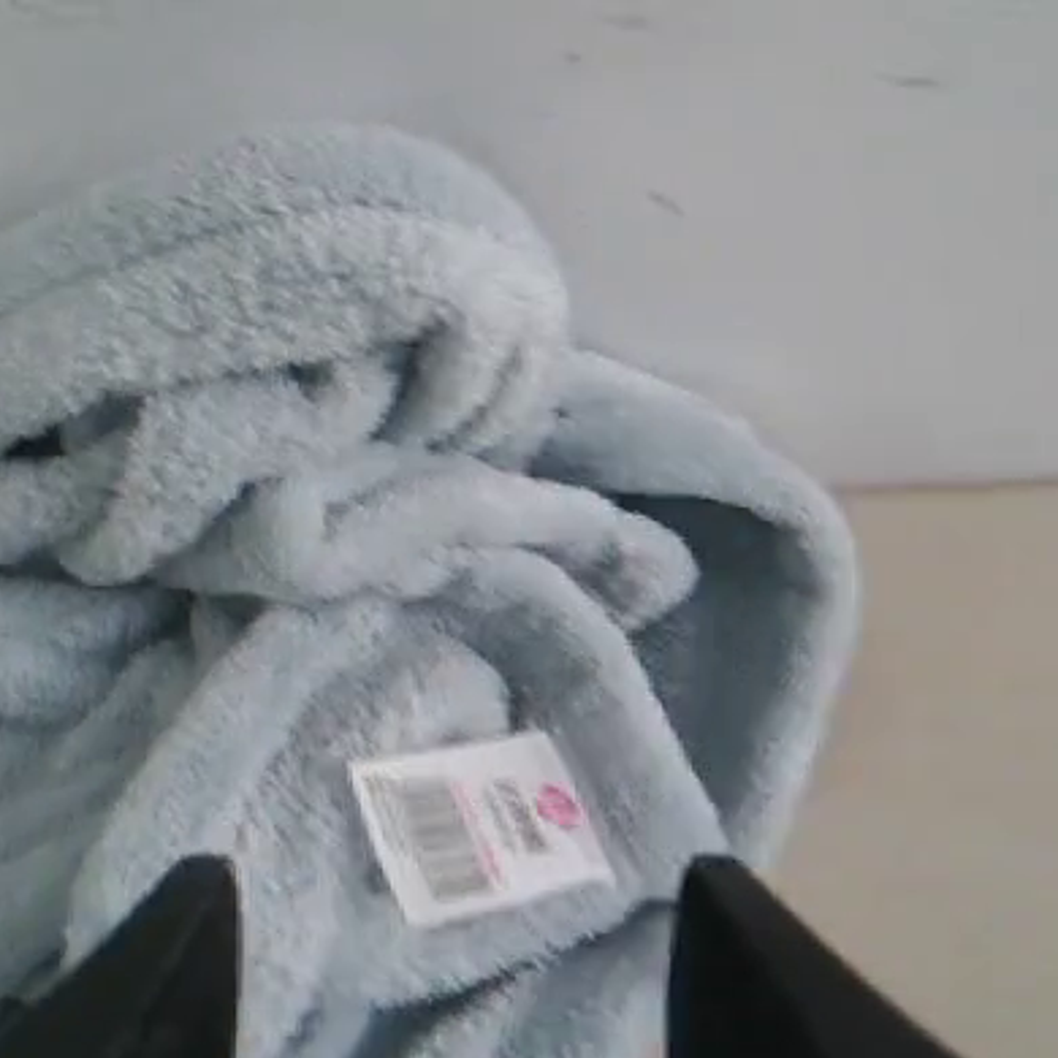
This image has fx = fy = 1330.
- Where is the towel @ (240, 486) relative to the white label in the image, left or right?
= left
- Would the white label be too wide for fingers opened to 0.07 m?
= No
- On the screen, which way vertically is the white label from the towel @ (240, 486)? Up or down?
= down
